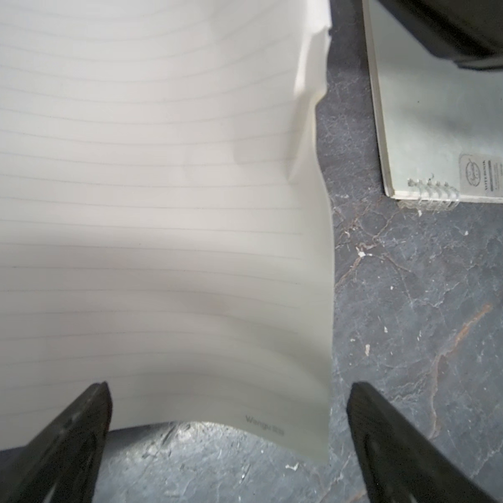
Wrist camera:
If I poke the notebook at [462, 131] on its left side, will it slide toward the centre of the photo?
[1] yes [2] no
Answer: [2] no
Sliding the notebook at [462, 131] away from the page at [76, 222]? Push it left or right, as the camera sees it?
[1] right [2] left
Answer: [1] right
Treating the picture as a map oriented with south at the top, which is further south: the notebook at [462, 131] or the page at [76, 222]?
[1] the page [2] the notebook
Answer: [2] the notebook
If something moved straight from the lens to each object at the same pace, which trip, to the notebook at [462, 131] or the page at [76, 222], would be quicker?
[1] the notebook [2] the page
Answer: [2] the page
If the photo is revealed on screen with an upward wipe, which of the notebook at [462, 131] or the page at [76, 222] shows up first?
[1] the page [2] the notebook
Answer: [1] the page
